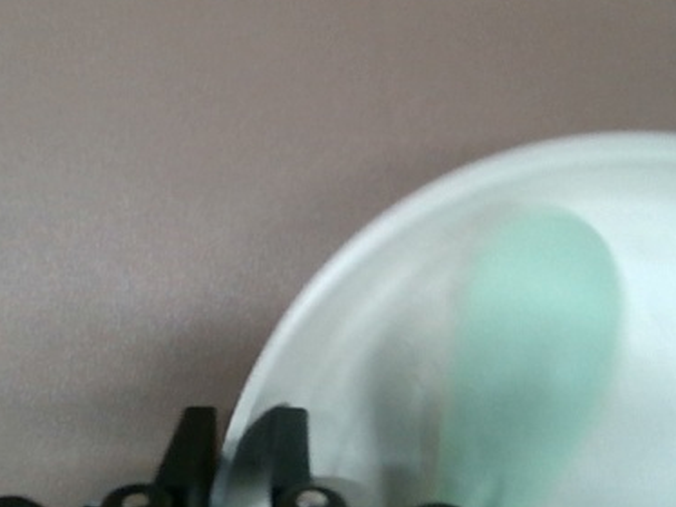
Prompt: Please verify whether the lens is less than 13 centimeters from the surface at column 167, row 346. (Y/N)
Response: N

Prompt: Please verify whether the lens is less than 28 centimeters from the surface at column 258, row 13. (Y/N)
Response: Y

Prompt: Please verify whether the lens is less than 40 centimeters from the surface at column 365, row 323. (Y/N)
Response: Y

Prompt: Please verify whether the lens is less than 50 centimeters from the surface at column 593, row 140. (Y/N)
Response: Y

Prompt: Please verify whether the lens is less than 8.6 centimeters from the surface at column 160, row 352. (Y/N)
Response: N

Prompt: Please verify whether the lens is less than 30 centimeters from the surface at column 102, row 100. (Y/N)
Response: Y

